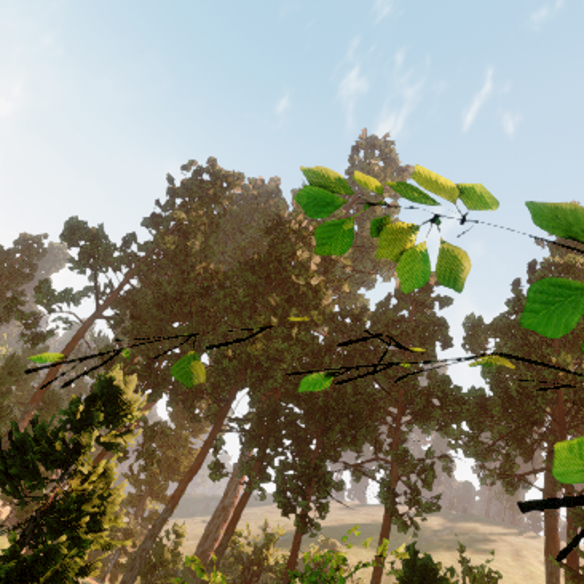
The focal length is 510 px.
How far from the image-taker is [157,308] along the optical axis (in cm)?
3944

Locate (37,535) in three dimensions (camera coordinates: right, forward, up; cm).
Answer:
(-596, 1277, -555)

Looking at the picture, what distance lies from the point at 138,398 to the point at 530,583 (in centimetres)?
6705

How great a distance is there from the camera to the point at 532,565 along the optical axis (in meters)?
73.2

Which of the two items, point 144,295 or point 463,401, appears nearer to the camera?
point 463,401

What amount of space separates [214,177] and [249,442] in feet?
87.5

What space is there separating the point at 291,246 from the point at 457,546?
2298 inches

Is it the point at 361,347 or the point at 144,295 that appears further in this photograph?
the point at 144,295

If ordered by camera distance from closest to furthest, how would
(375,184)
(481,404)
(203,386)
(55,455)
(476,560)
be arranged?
(375,184) → (55,455) → (481,404) → (203,386) → (476,560)

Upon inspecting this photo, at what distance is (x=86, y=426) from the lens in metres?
14.0

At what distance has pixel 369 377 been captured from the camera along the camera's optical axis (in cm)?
3522

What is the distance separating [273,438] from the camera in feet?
114

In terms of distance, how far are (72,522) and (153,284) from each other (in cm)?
3554

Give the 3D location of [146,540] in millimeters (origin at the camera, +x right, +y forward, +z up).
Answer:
(-8564, 32103, -14145)

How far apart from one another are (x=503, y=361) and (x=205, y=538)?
157 ft

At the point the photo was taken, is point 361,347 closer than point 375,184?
No

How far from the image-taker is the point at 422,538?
8019 centimetres

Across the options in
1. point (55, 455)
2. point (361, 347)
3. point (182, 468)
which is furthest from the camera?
point (182, 468)

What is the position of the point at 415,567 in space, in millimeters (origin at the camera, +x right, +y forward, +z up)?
(3745, 16985, -8180)

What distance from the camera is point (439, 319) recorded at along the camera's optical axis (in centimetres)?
4151

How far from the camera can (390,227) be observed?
2.34 metres

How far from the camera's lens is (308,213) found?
2404 millimetres

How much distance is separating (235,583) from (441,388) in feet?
79.7
